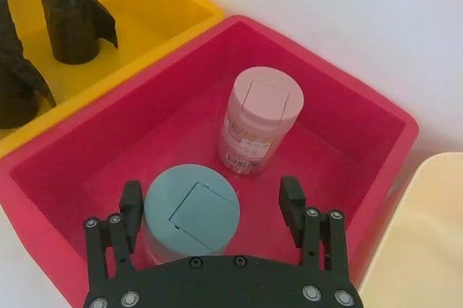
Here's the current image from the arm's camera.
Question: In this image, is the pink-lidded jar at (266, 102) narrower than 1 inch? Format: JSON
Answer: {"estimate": false}

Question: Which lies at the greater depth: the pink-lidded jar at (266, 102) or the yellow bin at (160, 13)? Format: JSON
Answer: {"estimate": "yellow bin"}

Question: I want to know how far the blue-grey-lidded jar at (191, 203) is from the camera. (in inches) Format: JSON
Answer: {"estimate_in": 6.4}

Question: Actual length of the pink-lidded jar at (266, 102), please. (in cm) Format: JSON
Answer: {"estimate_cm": 8.6}

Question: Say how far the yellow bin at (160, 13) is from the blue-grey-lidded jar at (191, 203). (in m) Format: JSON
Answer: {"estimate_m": 0.238}

